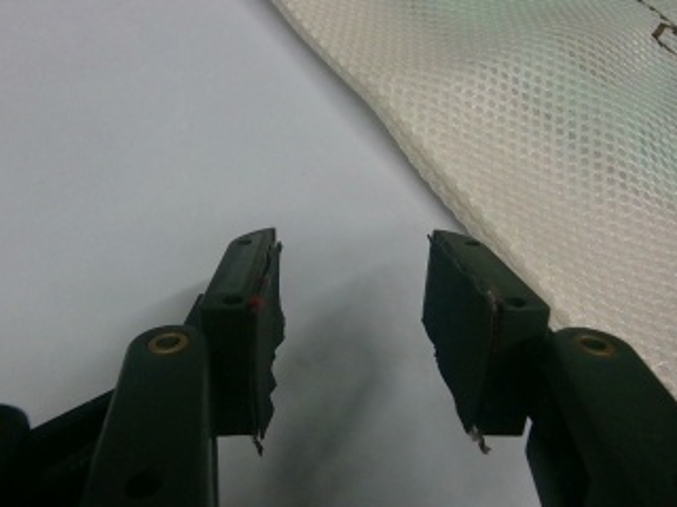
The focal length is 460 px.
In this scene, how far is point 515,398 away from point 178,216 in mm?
105

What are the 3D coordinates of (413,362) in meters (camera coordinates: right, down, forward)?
(0.020, 0.029, 0.123)

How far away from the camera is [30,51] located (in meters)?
0.166

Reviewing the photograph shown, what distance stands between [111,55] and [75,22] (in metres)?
0.027

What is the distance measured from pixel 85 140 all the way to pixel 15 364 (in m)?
0.076

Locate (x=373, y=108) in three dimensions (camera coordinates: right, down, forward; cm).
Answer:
(1.2, -5.2, 16.4)

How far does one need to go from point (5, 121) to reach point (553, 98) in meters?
0.191

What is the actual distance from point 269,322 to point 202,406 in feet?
0.092

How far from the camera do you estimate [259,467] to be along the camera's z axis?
0.105 m

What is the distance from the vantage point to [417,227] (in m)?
0.146

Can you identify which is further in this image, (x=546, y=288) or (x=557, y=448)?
(x=546, y=288)

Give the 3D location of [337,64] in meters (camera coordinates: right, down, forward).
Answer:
(-0.001, -0.071, 0.172)

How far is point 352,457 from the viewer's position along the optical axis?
10.9 centimetres

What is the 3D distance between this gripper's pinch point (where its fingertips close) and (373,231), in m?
0.034

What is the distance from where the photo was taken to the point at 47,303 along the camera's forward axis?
119 mm

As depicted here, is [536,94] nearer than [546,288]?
No

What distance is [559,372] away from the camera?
6.7 cm

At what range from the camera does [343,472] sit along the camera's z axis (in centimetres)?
10.7

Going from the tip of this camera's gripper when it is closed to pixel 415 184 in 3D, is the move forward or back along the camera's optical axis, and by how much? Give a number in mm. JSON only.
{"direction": "forward", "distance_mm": 41}

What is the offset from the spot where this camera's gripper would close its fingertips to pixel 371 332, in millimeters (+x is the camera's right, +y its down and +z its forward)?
(6, 14, 13)

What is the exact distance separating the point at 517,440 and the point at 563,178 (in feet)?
0.288

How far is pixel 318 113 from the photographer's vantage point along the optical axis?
6.57 inches

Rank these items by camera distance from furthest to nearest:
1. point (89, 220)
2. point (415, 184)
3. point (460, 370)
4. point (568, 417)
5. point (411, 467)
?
point (415, 184) → point (89, 220) → point (411, 467) → point (460, 370) → point (568, 417)

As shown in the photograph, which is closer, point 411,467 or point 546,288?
point 411,467

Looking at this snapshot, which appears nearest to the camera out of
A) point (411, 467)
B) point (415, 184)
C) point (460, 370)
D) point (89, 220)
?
point (460, 370)

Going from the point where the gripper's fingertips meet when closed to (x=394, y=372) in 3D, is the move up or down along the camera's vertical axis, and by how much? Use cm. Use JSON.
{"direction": "down", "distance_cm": 2.4}

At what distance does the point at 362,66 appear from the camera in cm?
17.0
